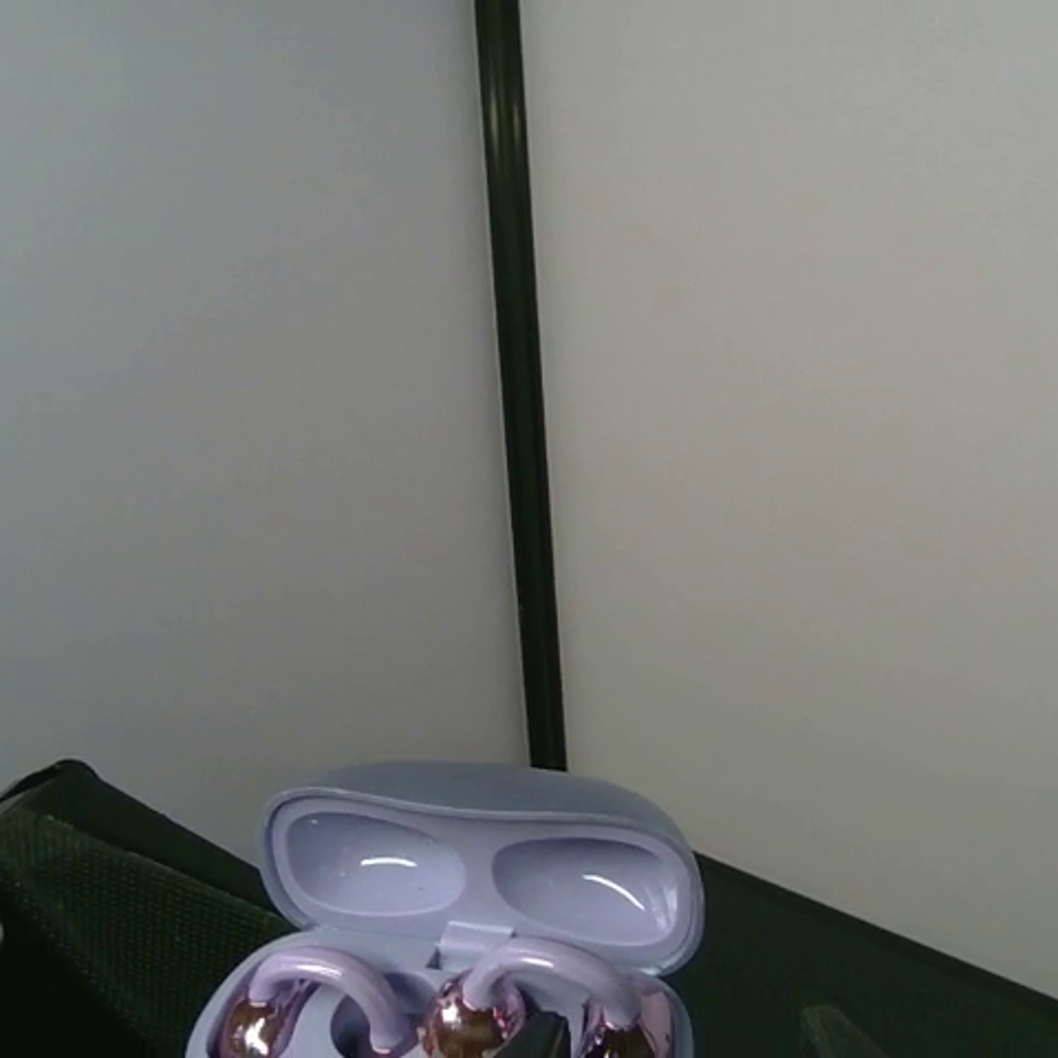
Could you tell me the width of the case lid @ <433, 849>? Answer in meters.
roughly 0.02 m
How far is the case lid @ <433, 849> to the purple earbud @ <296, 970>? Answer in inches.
Best guess: 1 in.
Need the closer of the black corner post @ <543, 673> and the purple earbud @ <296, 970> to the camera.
Pretty sure it's the purple earbud.
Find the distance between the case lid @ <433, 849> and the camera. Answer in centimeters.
Depth: 13 cm.
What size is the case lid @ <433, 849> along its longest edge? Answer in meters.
0.06 m end to end.
